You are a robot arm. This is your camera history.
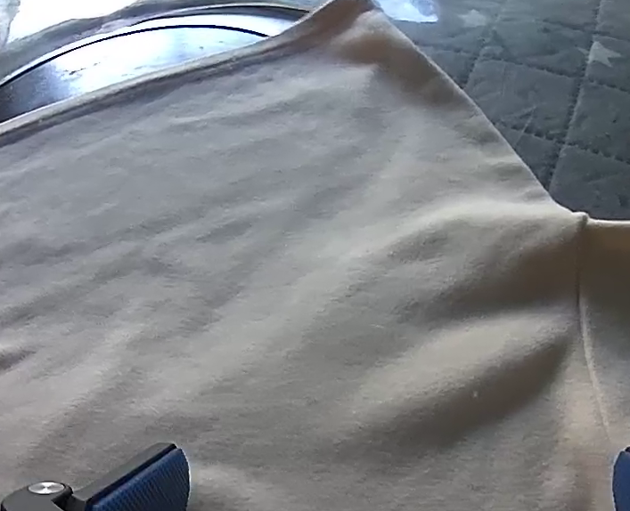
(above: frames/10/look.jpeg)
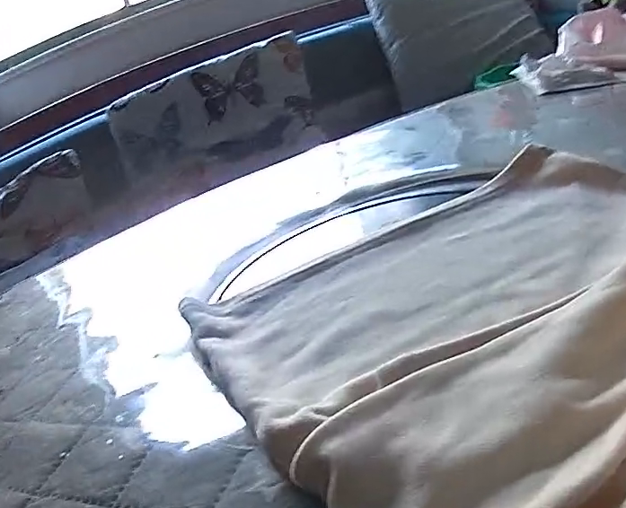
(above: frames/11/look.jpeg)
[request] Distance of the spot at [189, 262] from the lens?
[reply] Approximately 0.514 m.
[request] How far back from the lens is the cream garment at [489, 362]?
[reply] Approximately 0.241 m.
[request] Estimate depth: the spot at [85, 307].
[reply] Approximately 0.506 m.
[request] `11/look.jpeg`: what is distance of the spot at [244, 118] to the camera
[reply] Approximately 1.914 m.
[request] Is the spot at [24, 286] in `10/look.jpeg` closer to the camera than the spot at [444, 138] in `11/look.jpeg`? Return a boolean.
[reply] True
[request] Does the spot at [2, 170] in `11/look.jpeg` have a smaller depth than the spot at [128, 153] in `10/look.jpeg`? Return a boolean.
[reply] False
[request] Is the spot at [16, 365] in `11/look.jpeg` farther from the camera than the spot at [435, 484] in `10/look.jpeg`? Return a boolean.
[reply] True
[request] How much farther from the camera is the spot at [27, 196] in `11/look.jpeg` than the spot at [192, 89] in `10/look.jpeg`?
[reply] 1.431 m.
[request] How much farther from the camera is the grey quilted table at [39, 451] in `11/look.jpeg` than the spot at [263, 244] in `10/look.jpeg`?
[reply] 0.091 m.
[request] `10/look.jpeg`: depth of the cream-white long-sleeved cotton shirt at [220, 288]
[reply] Approximately 0.222 m.
